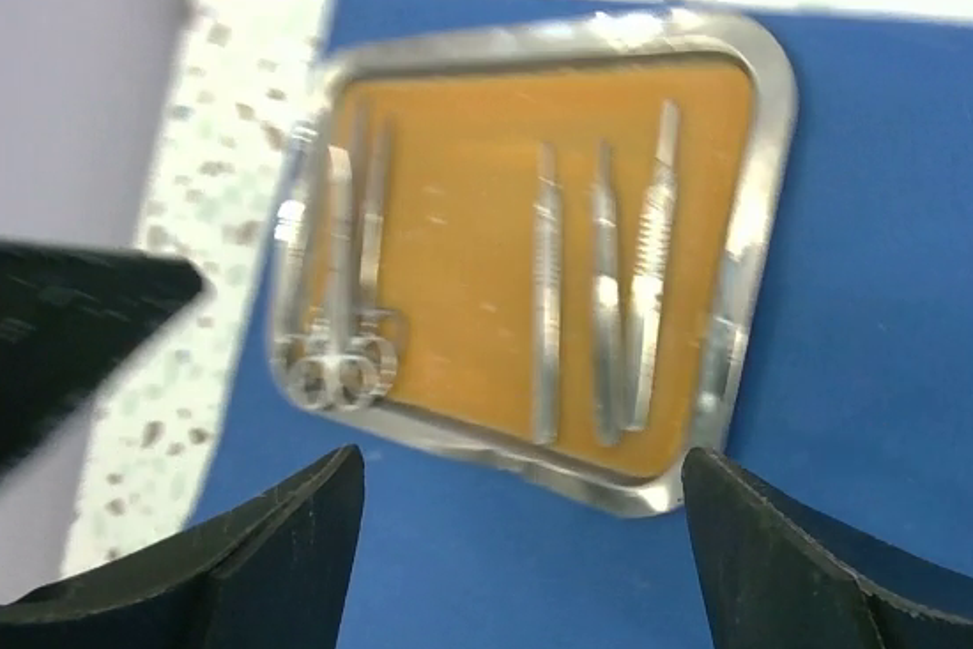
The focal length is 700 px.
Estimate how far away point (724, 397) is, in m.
0.24
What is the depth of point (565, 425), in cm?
28.0
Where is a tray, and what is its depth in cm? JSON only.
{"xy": [473, 99], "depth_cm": 31.5}
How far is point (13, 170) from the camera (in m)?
0.48
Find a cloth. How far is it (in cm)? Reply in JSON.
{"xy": [524, 648], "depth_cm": 28.9}
